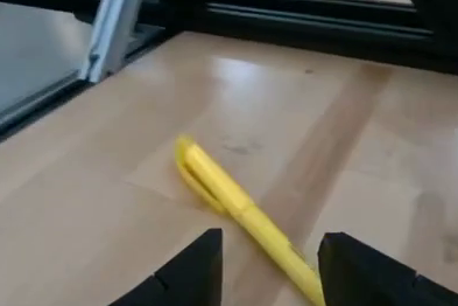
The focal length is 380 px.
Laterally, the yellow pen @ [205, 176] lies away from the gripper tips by 2.3cm left.
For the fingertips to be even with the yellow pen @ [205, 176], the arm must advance 6.3cm.
